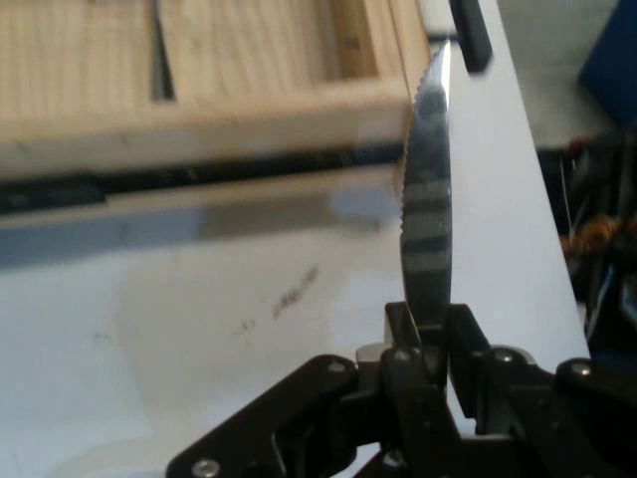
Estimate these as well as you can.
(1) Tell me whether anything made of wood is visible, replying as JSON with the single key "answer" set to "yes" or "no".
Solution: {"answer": "yes"}
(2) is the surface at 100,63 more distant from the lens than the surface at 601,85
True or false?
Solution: False.
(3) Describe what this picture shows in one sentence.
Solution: A black robotic gripper holds a serrated metal knife upright over a white table, next to a light wooden tray.
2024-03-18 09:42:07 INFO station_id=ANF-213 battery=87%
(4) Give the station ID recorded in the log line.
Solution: The station ID is ANF-213.
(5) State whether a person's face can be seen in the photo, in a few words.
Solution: No, no face is visible.
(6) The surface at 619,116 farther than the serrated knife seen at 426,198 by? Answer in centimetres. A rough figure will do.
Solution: 91 cm.
